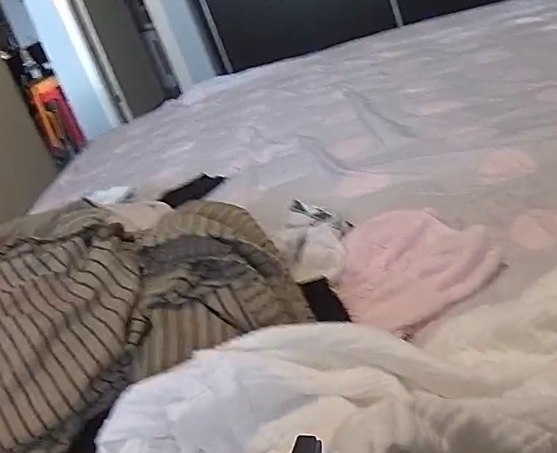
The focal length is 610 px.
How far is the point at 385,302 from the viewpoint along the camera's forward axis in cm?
49.0

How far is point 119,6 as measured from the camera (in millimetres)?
3774

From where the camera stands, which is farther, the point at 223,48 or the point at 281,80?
the point at 223,48

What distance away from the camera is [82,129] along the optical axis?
381.5 centimetres

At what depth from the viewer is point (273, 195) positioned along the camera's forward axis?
83.8cm

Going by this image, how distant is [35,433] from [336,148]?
63.9 cm

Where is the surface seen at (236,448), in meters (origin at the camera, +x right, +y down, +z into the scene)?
(-0.027, 0.131, 0.348)

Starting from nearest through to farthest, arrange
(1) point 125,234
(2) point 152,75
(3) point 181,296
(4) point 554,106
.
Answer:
(3) point 181,296 < (1) point 125,234 < (4) point 554,106 < (2) point 152,75

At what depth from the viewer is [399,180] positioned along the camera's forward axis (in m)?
0.741

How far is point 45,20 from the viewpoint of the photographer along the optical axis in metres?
3.484

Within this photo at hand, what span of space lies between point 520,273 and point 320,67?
3.413ft

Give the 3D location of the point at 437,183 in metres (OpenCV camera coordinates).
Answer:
(0.184, -0.052, 0.698)

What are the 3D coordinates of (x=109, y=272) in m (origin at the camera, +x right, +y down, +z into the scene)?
(-0.140, 0.036, 0.494)

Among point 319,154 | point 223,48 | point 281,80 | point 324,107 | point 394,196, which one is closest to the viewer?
point 394,196

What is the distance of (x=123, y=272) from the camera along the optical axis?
49.7 centimetres

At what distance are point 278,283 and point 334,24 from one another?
2.217 metres

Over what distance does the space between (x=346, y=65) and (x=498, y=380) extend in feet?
3.811

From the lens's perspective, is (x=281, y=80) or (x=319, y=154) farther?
(x=281, y=80)

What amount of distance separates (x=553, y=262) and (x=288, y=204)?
377 mm

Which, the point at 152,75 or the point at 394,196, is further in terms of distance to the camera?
the point at 152,75

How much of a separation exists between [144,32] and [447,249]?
385.9 cm

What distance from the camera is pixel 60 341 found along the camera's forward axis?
43.6 cm

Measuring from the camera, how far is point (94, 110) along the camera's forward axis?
3747 mm
